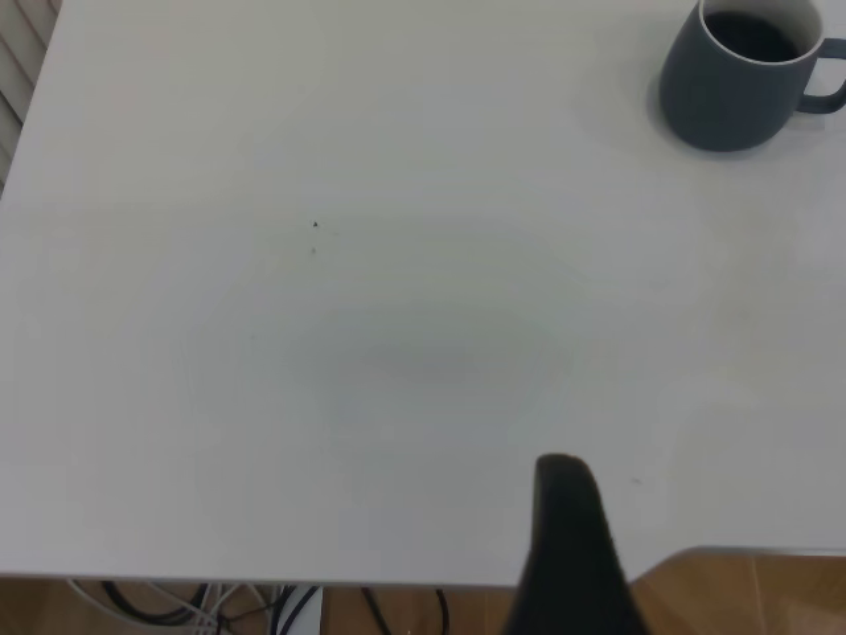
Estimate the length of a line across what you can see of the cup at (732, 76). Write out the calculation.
True size ≈ 9.6 cm
Opposite edges: (660, 76), (810, 76)
Size in pixels = 810 - 660 = 150 px
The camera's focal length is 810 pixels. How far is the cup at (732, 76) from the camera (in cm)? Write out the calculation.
Distance = focal length × true size / size in pixels = 810 × 9.6 / 150 = 51.8 cm
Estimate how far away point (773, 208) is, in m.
0.535
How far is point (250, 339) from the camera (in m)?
0.496
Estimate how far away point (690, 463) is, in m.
0.460
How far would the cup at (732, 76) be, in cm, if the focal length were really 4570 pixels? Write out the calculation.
Distance = focal length × true size / size in pixels = 4570 × 9.6 / 150 = 292.5 cm
